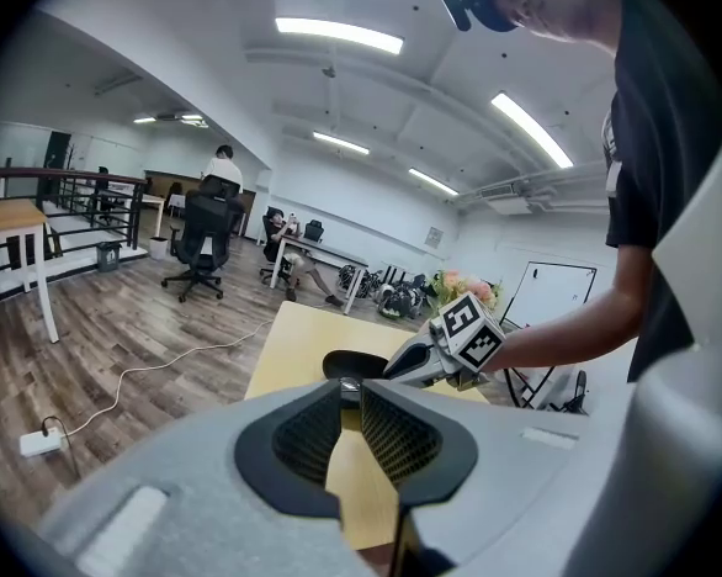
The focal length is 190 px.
How far away from the viewer does pixel (197, 340) sit, in cm? A rough figure will do. -> Roughly 109 centimetres
Pixel (232, 186) and pixel (226, 290): which one is nearer to the camera? -> Pixel (232, 186)
Pixel (338, 151) is how far from the camera, in cm? A rough figure will do. -> Roughly 429 centimetres
Tell me how far it is between pixel (456, 128) and pixel (338, 151). Measure in cm. A rough figure will do. -> Roughly 302 centimetres
Need to know the nearer one: pixel (456, 128) or pixel (270, 307). -> Pixel (270, 307)
How far away from the viewer does pixel (235, 136) sit, in cm? A rough figure will do. -> Roughly 247 centimetres
